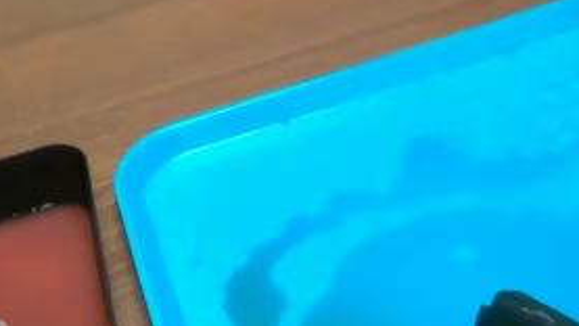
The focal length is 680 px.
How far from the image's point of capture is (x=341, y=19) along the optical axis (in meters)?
0.526

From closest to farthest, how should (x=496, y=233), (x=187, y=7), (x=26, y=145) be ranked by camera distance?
(x=496, y=233), (x=26, y=145), (x=187, y=7)

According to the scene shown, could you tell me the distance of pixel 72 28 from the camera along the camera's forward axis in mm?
578

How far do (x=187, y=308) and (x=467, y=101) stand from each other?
20.7 centimetres

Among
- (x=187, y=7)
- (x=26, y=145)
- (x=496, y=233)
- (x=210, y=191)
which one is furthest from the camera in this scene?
(x=187, y=7)

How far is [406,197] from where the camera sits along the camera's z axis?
1.185 ft

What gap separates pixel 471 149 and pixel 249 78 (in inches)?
6.28

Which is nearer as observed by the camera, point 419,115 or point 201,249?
point 201,249

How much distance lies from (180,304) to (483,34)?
0.878 feet

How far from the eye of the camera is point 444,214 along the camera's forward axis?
35.0 cm

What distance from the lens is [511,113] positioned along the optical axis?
406 mm

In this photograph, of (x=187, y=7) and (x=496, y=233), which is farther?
(x=187, y=7)

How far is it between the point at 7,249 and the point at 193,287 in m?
0.108

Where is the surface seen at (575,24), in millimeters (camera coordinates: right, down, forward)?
(180, -91, 472)

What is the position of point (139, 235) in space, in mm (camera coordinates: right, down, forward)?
(-78, 37, 348)

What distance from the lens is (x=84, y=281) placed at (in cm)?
33.1

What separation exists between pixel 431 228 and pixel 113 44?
0.317m

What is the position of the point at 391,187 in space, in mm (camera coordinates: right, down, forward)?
(50, 11, 368)

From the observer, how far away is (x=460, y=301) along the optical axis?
308 mm

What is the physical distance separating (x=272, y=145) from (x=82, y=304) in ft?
0.478

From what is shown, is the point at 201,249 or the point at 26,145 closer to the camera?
the point at 201,249

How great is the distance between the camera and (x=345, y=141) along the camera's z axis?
15.86 inches

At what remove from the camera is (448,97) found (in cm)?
42.5
